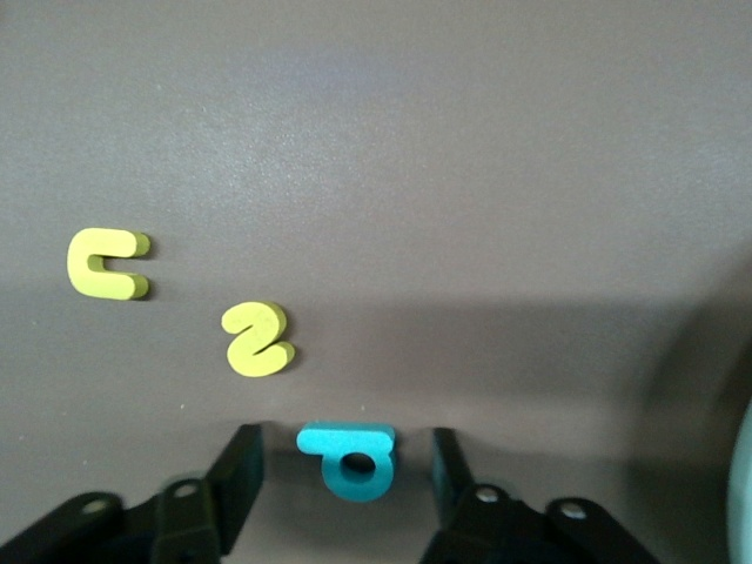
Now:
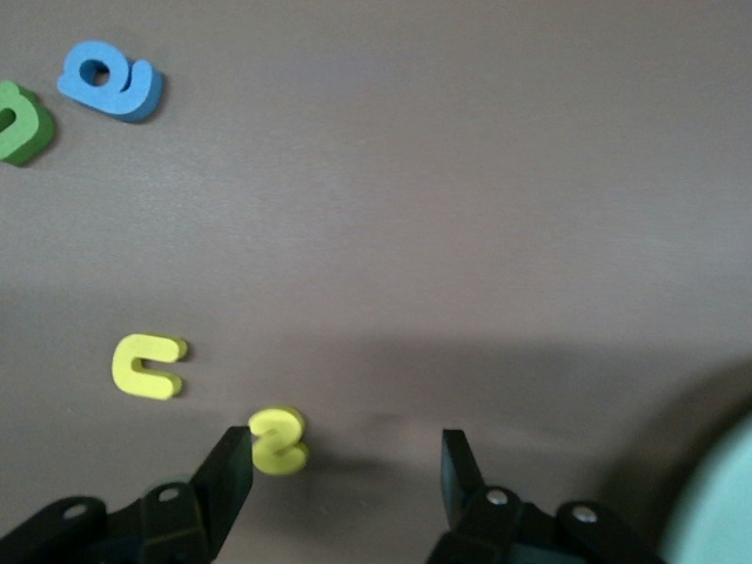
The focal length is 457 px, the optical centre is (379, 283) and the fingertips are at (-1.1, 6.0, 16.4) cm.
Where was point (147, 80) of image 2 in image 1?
out of view
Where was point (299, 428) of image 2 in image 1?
[280, 324]
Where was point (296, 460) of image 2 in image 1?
[279, 360]
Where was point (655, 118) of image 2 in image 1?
out of view
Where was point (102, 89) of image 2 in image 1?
out of view
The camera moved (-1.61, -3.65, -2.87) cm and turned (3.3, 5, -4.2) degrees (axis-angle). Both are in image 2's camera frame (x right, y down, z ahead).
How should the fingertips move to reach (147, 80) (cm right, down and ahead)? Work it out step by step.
Same point in image 1: out of view, so can't triangulate
Depth: about 16.8 cm
Right of the camera: about -8.6 cm
Down from the camera: about -7.6 cm
From the fingertips = (right, down, depth) - fingertips = (-8.6, -7.6, 16.8) - (-1.1, 6.0, 16.4) = (-7.5, -13.6, 0.4) cm
Between the fingers? no
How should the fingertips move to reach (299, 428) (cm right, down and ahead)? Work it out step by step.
Same point in image 1: (280, 324)
Lens distortion: small
Corrected for the turn = (280, 324) rotated by (-3.3, -5, 4.2) degrees = (233, 343)
Parallax in y = 343 - 428 = -85 px
Pixels from centre = 343 - 283 = 60 px
Depth = (focal length * move down - pixels from centre * move ahead) / parallax = (457 * (-3.65) - 60 * (-2.87)) / (-85) = (-1668.05 - (-172.2)) / (-85) = -1495.85 / (-85) = 17.6 cm
Right of the camera = (x - centre x) * depth / focal length = (299 - 379) * 17.6 / 457 = -3.1 cm
Down from the camera = (y - centre y) * depth / focal length = (428 - 283) * 17.6 / 457 = 5.6 cm
From the fingertips = (right, down, depth) - fingertips = (-3.1, 5.6, 17.6) - (-1.1, 6.0, 16.4) = (-2.0, -0.4, 1.2) cm
Between the fingers? maybe
